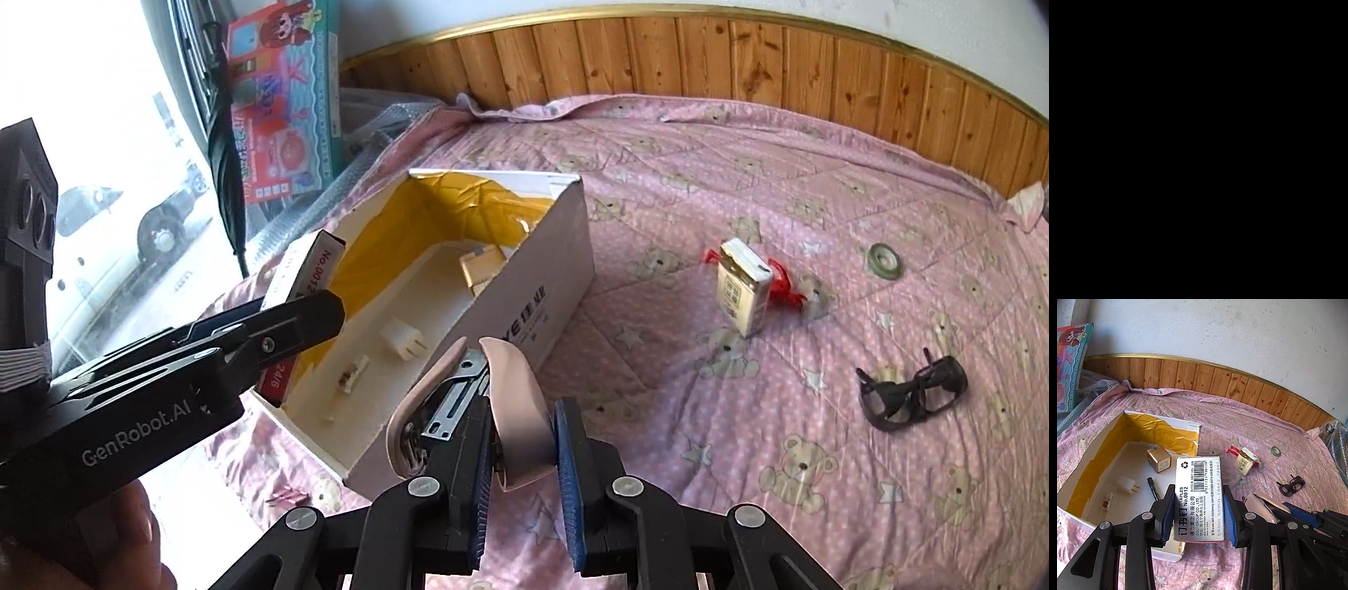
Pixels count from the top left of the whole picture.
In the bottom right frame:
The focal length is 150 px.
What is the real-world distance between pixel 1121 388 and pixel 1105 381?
0.096m

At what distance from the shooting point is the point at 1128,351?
0.589 metres

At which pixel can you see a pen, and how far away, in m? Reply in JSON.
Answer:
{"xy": [1154, 488], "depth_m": 0.319}

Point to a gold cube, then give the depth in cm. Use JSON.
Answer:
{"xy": [1159, 460], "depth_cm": 34.5}

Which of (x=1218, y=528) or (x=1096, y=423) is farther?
(x=1096, y=423)

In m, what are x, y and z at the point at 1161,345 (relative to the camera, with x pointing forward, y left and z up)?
(0.585, 0.199, 0.505)

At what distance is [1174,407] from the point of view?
644 millimetres

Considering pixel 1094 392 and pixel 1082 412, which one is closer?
pixel 1082 412

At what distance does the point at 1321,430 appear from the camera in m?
0.745

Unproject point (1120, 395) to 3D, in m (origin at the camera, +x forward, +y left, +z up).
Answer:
(0.623, 0.414, 0.256)

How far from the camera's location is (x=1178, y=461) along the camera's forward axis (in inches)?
4.72

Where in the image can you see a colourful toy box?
(1062,369)

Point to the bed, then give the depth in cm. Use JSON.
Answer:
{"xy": [1245, 433], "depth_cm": 63.0}

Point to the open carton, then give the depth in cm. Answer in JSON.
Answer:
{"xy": [1161, 423], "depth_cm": 37.4}

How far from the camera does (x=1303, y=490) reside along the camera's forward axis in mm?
427

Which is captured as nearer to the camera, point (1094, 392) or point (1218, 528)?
point (1218, 528)

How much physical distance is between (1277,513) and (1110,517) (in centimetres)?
31.3

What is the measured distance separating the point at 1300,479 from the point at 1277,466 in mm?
107

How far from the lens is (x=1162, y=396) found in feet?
2.333

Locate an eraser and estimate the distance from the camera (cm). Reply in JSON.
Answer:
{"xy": [1107, 500], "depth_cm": 25.8}

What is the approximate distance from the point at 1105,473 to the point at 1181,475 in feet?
0.991

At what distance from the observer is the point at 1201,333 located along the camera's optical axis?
54.9 centimetres

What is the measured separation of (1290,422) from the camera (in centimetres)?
81.2
